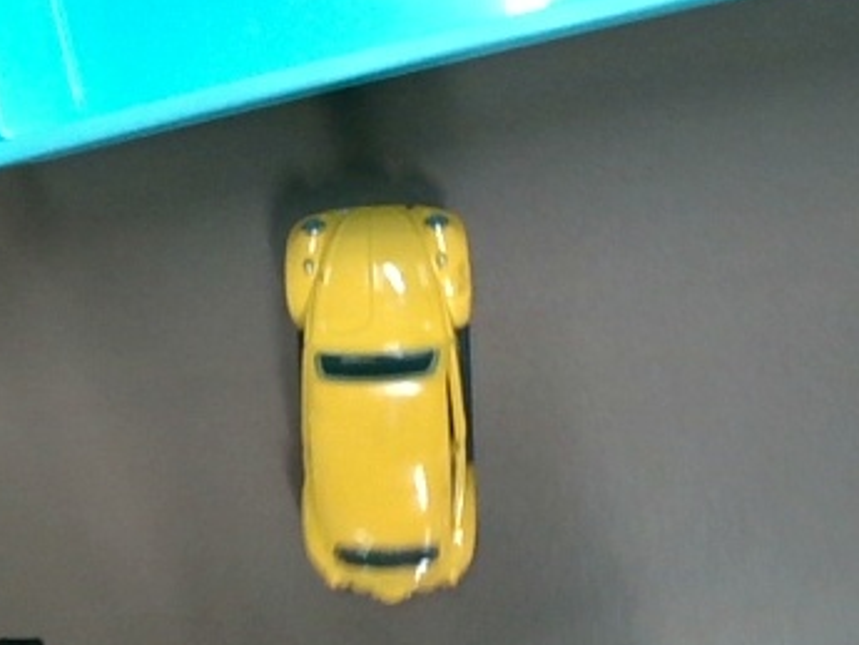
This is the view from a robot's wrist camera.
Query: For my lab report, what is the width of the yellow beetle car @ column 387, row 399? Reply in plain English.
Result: 4.3 cm, roughly.
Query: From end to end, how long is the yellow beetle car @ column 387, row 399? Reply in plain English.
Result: 10.2 cm, roughly.
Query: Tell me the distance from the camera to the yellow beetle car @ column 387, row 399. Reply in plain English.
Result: Maybe 23.5 cm.
